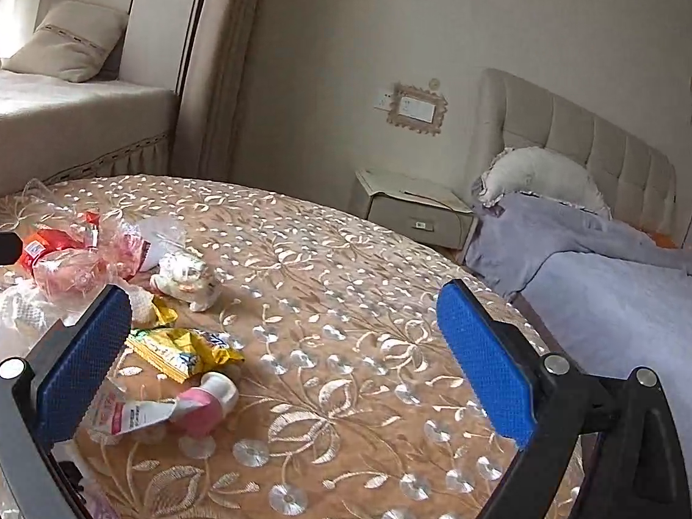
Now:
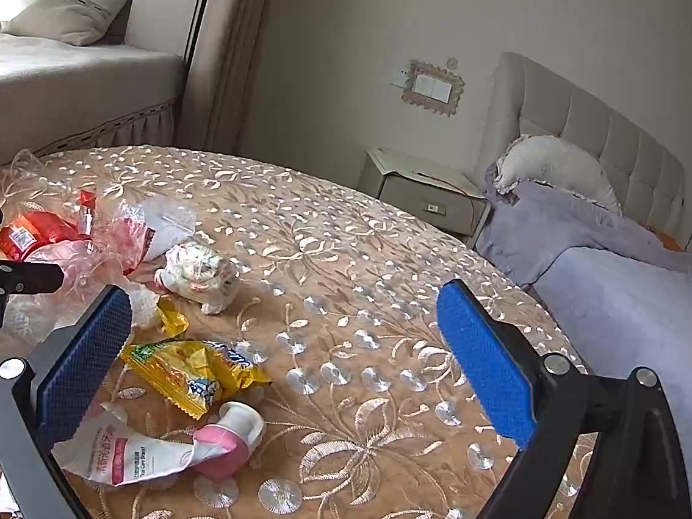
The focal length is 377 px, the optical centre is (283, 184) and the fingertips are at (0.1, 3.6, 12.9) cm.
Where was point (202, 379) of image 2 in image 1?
[185, 353]
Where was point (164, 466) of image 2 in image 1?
[153, 419]
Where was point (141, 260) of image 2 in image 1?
[139, 269]
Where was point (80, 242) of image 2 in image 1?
[84, 250]
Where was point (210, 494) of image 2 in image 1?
[192, 448]
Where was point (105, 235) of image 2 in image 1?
[109, 247]
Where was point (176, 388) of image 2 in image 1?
[164, 361]
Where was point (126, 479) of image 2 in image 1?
[122, 429]
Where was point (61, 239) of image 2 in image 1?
[67, 247]
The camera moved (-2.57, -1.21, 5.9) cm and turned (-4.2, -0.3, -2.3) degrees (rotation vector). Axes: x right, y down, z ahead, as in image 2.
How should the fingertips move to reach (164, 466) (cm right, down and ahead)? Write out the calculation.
In image 1: (153, 419)
Lens distortion: too large to triangulate
Depth ≈ 13.7 cm
Right of the camera ≈ -5.8 cm
Down from the camera ≈ 13.7 cm
Offset = (right, down, depth) − fingertips = (-5.8, 13.7, 13.7) − (0.1, 3.6, 12.9) = (-5.9, 10.1, 0.8) cm
Would the fingertips close on that exact spot? no
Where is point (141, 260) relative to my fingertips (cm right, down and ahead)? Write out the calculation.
In image 1: (139, 269)
Lens distortion: small
Corrected for the turn = (139, 269) rotated by (4.2, 0.3, 2.3) degrees = (140, 235)
Shift in y = 235 − 260 = -25 px
Pixels from centre = 235 − 184 = 51 px
Depth = (focal length × move down − pixels from centre × move ahead) ÷ shift = (377 × (-1.21) − 51 × 5.9) ÷ (-25) = (-456.17 − 300.9) ÷ (-25) = -757.07 ÷ (-25) = 30.3 cm
Right of the camera ≈ -12.2 cm
Down from the camera ≈ 6.5 cm
Offset = (right, down, depth) − fingertips = (-12.2, 6.5, 30.3) − (0.1, 3.6, 12.9) = (-12.3, 2.9, 17.4) cm
Would the fingertips close on that exact spot? no
